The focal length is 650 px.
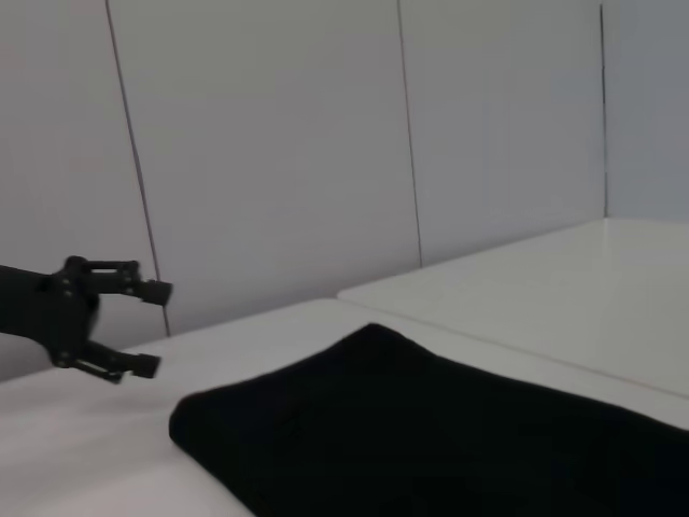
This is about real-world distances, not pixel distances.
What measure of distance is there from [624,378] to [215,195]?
20.97 inches

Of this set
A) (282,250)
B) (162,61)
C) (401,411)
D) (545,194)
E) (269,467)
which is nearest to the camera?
(269,467)

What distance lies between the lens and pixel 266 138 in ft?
2.815

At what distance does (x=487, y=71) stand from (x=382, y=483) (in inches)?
30.40

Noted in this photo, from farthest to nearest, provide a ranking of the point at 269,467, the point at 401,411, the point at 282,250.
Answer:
the point at 282,250 → the point at 401,411 → the point at 269,467

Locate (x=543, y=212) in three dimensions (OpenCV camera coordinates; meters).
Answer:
(0.325, -0.081, 1.107)

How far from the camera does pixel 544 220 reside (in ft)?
3.647

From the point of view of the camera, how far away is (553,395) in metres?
0.489

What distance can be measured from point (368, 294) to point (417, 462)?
451 millimetres

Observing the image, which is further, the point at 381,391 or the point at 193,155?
the point at 193,155

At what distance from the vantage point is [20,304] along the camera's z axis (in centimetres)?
46.3

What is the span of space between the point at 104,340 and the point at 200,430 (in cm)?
36.9

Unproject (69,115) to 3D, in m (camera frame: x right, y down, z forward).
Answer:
(-0.316, -0.162, 0.739)

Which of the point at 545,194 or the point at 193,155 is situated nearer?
the point at 193,155

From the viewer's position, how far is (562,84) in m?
1.077

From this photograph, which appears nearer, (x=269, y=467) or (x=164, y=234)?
(x=269, y=467)

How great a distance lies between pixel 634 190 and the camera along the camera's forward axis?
110.7 centimetres

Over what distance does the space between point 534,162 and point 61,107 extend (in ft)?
2.345

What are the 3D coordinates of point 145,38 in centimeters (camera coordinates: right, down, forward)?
(-24.0, -26.0, 77.0)

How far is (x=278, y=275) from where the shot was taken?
894mm

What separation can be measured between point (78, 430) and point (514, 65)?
2.693ft

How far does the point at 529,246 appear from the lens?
104.3 centimetres

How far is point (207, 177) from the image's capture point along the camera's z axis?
32.48 inches
